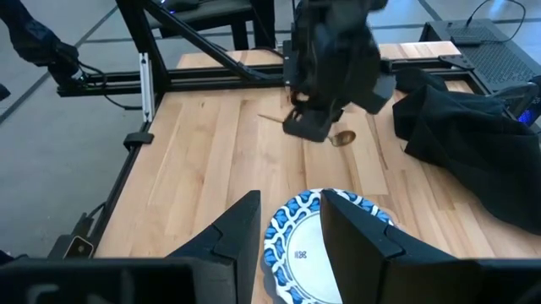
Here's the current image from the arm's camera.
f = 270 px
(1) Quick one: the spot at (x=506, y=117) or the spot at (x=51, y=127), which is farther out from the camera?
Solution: The spot at (x=51, y=127)
